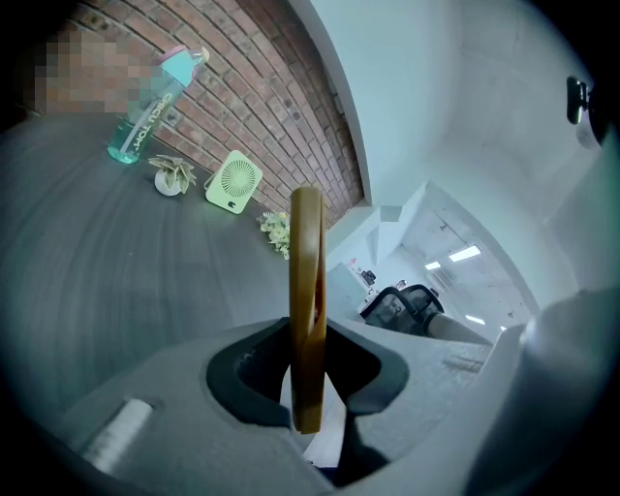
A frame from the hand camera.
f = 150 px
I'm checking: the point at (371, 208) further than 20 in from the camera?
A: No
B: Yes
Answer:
B
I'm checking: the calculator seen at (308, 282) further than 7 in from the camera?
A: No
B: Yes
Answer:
A
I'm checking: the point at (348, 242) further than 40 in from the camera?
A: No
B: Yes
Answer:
B
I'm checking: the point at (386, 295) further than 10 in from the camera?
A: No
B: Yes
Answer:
B
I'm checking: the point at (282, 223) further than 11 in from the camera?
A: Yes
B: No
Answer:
A
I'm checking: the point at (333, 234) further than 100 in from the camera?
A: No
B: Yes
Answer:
A
